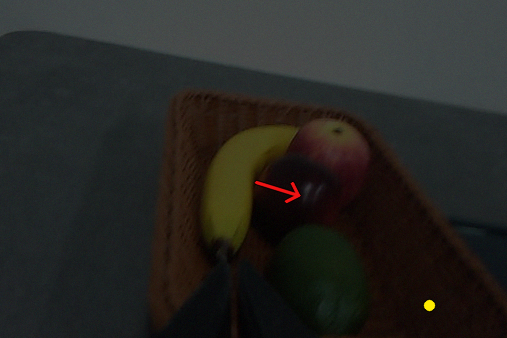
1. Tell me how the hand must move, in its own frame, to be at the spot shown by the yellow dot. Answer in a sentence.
The fingertips will meet the spot shown by the yellow dot after a gripper-frame move of 118 millimetres to the right, 109 millimetres down and 129 millimetres forward.
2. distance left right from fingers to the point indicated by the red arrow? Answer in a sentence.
To line the gripper up with the point indicated by the red arrow, it needs to move 42 millimetres to the right.
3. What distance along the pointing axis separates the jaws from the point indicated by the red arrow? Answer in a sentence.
Along the gripper's pointing direction, the point indicated by the red arrow lies ahead of the fingertips by 178 millimetres.
